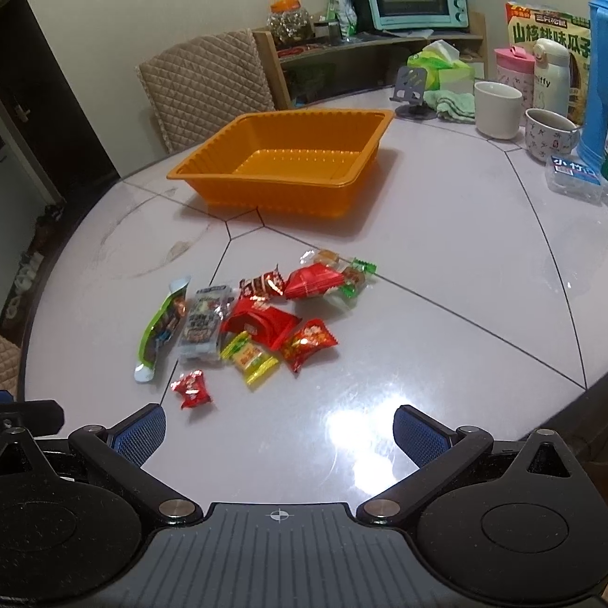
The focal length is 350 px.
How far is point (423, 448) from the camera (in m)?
0.107
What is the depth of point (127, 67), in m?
1.031
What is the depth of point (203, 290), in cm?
35.1
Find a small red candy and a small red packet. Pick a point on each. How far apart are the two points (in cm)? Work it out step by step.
Small red candy: at (314, 279), depth ~ 29.2 cm
Small red packet: at (312, 338), depth ~ 28.6 cm
Difference in the image plane ~ 4.9 cm
Depth difference = 29.2 - 28.6 = 0.6 cm
Straight-line distance = sqrt(difference in the image plane**2 + depth difference**2) = sqrt(4.9**2 + 0.6**2) = 4.9 cm
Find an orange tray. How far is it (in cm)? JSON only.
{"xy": [296, 161], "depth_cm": 50.4}
